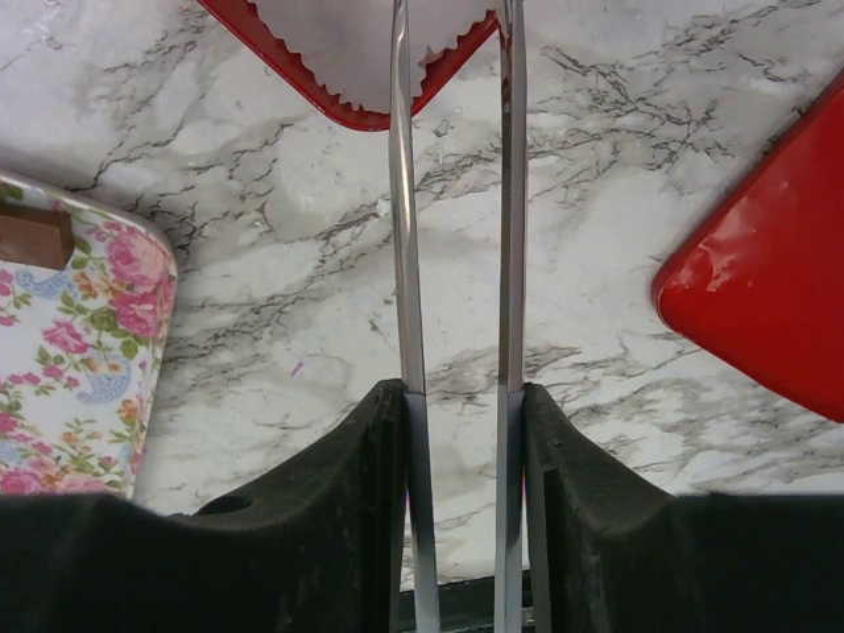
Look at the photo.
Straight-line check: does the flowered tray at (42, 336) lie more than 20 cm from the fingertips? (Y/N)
Y
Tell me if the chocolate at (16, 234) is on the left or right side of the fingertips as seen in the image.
left
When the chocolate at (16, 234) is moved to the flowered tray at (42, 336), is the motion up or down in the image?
down
